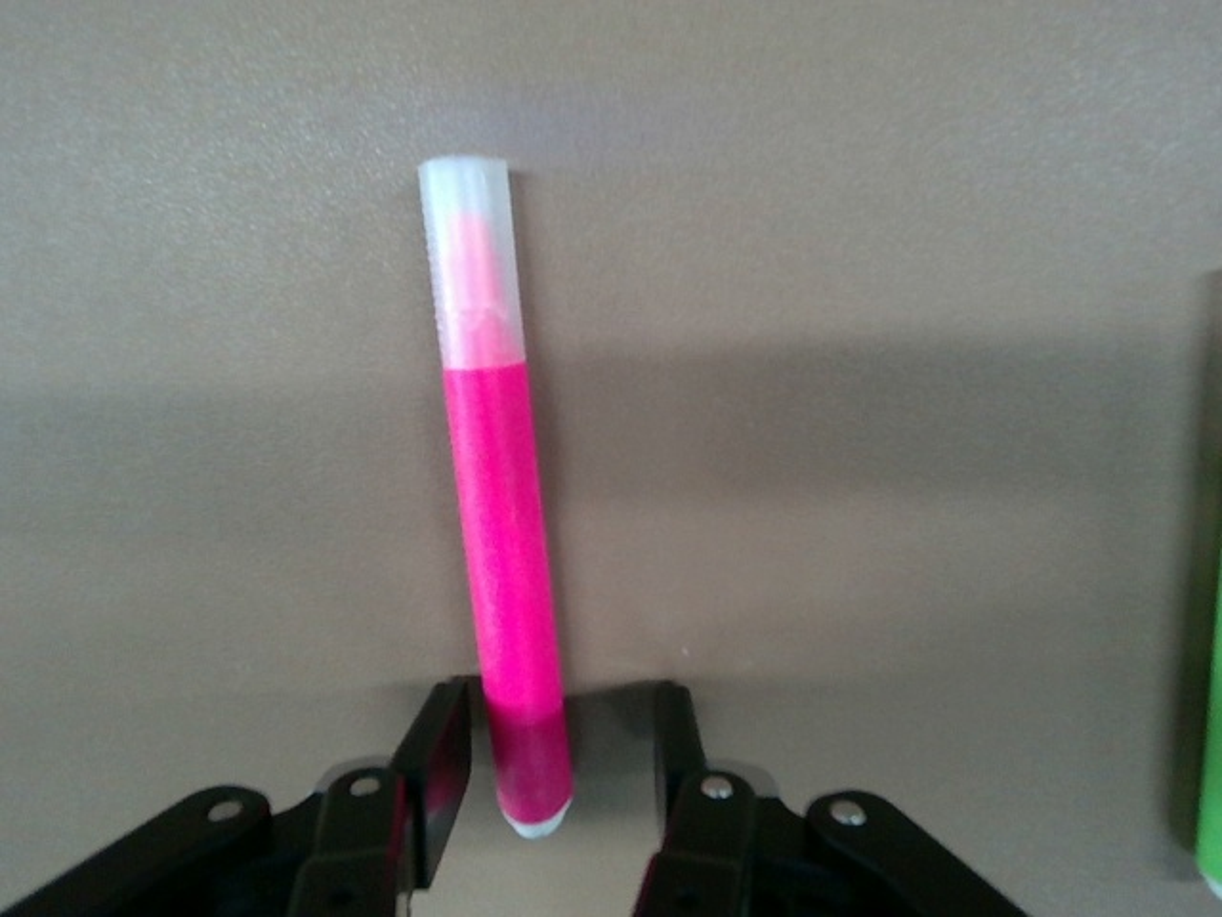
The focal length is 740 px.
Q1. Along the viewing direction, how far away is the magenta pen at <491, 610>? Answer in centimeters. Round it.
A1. Roughly 14 centimeters.

